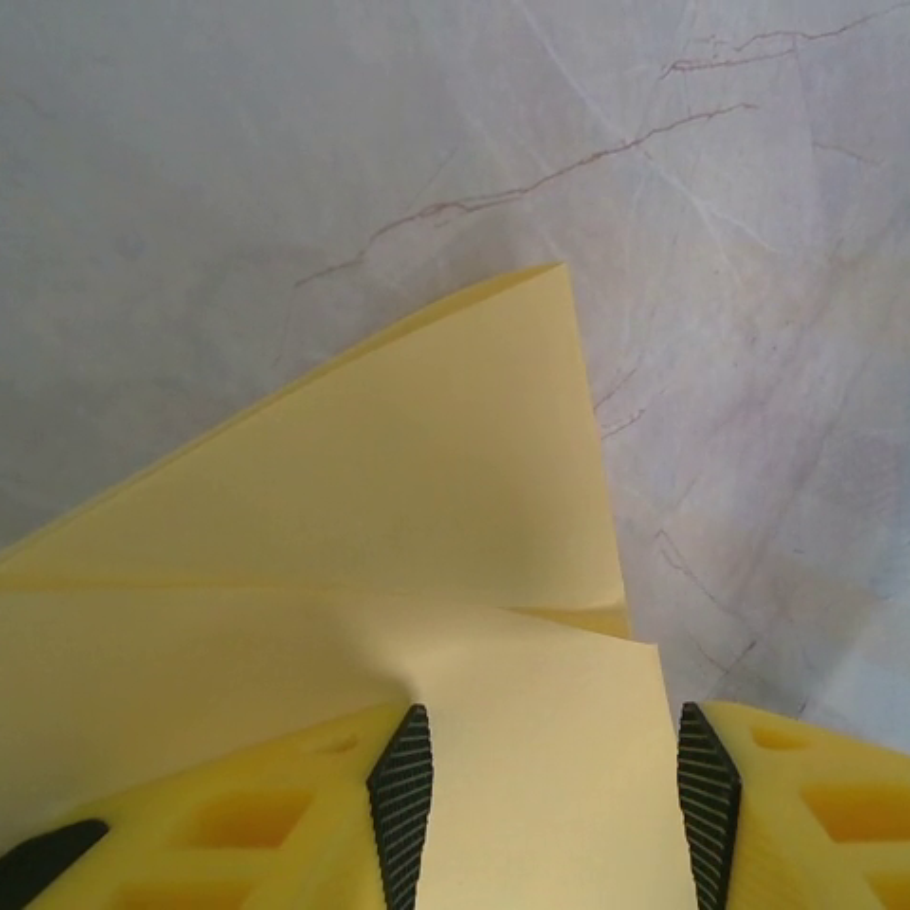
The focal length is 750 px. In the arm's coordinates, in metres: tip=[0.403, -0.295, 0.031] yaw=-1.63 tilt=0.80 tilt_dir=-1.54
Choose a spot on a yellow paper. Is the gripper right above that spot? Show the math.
Yellow paper: pixel (86, 692)
Going straight down, the gripper lands at: (485, 693)
Offset right in the image ≈ -0.044 m
Offset up in the image ≈ 0.025 m
Image right, in the arm's axes = (cos(yaw), sin(yaw)) = (cos(-1.63), sin(-1.63)) = (-0.059, -0.998)
Image up, in the arm's axes = (-sin(yaw), cos(yaw)) = (0.998, -0.059)
Move = offset right × image right + offset up × image up = -0.044 × (-0.059, -0.998) + 0.025 × (0.998, -0.059) = (0.028, 0.042) m
New position = tip + move = (0.403, -0.295) + (0.028, 0.042) = (0.431, -0.253) m
Length of the move = √(0.028² + 0.042²) = 0.050 m
Lined up (within 0.02 m)? 0.050 ≥ 0.02, so no
